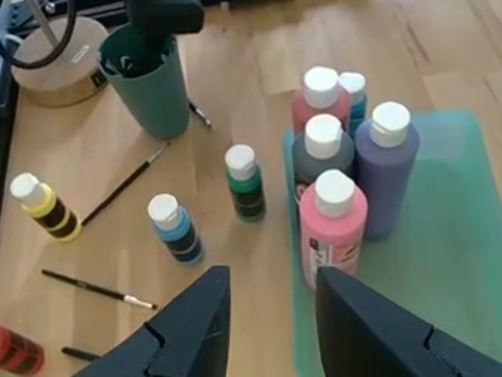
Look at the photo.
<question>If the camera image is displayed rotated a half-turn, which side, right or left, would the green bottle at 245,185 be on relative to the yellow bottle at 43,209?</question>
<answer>Left</answer>
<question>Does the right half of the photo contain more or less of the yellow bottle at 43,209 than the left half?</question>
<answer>Less</answer>
